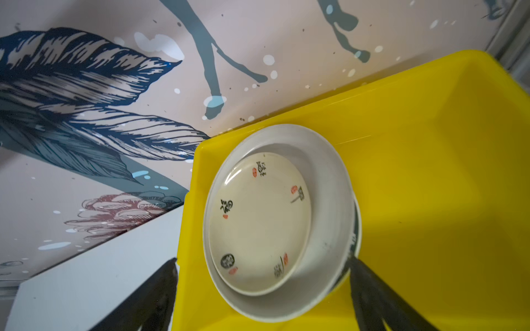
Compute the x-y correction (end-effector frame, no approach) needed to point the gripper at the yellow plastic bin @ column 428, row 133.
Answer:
right by 232 millimeters, then up by 4 millimeters
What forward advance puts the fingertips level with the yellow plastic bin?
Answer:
185 millimeters
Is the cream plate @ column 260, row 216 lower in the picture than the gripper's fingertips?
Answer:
no
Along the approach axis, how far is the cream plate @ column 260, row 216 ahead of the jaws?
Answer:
122 millimeters
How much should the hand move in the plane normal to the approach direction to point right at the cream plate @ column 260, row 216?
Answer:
left by 2 millimeters, then down by 77 millimeters
